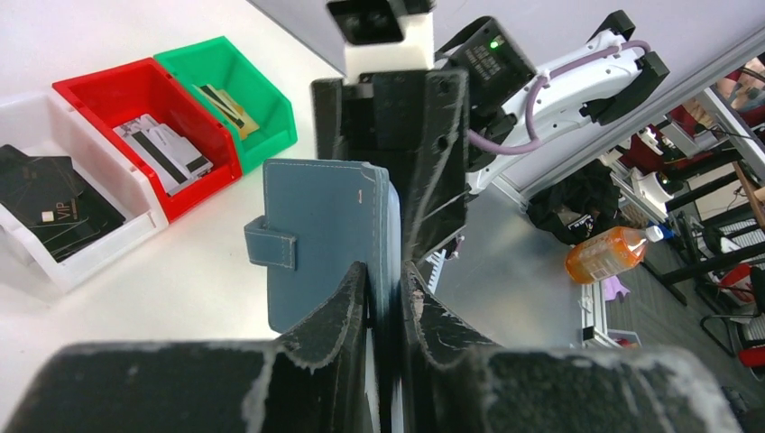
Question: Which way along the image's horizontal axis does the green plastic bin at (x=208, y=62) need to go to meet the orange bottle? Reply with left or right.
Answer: right

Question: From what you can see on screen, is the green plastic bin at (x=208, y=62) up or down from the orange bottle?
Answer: up

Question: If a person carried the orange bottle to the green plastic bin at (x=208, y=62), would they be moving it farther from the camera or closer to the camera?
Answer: closer

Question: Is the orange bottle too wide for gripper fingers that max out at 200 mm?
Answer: no

